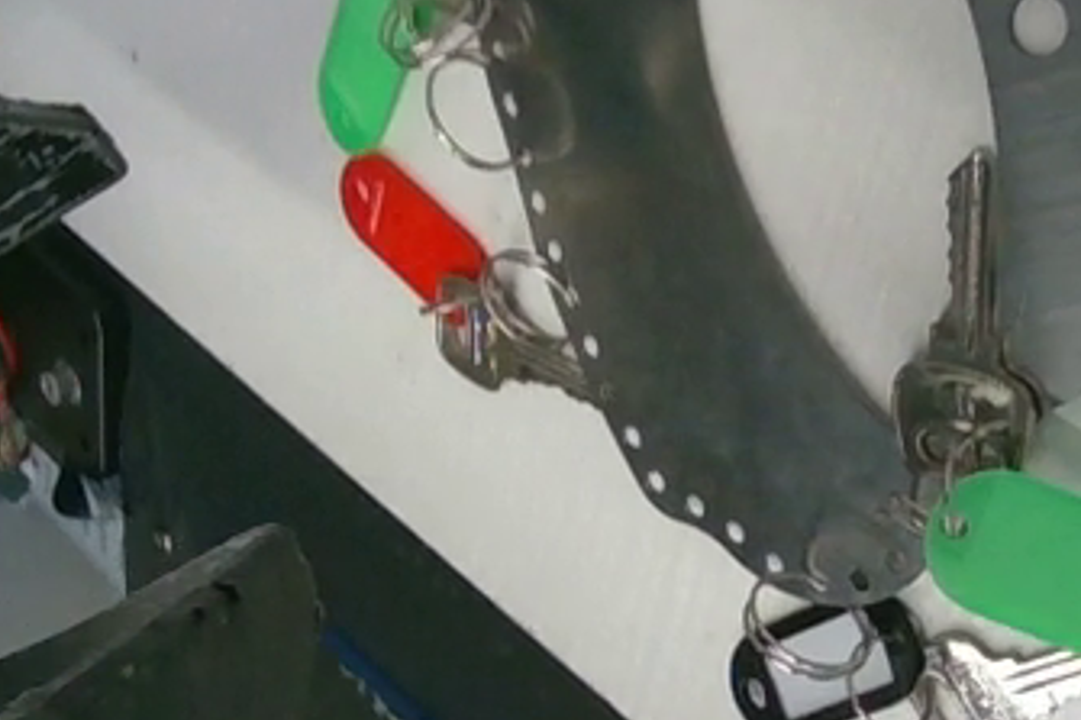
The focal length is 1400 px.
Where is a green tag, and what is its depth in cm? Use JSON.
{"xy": [1024, 544], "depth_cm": 20.5}
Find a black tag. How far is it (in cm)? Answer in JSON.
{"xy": [788, 705], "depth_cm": 26.6}
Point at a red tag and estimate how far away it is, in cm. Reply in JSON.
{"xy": [398, 221], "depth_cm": 29.6}
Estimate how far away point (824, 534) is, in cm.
24.7
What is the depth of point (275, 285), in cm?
33.9
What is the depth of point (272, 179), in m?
0.33
